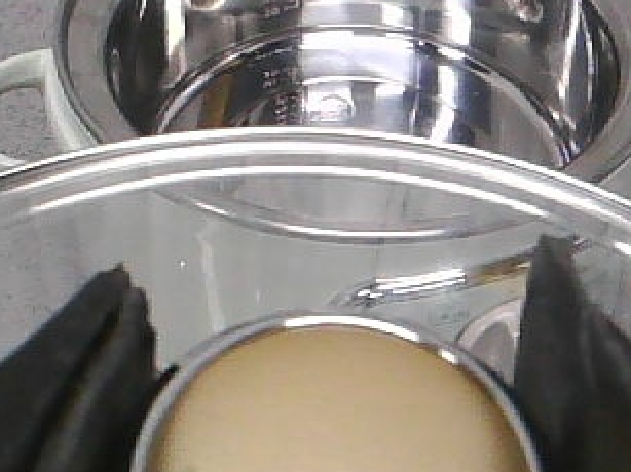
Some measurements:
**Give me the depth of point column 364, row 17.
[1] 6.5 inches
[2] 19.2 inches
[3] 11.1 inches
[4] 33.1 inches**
2

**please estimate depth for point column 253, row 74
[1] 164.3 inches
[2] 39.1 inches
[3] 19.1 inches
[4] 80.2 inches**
3

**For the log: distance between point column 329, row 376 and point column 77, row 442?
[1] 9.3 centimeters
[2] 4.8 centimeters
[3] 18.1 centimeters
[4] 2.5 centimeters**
4

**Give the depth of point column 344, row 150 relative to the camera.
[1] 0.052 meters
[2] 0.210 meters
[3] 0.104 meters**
2

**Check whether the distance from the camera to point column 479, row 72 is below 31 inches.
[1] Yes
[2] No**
1

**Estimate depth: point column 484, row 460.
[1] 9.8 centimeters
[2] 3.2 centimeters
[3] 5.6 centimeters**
1

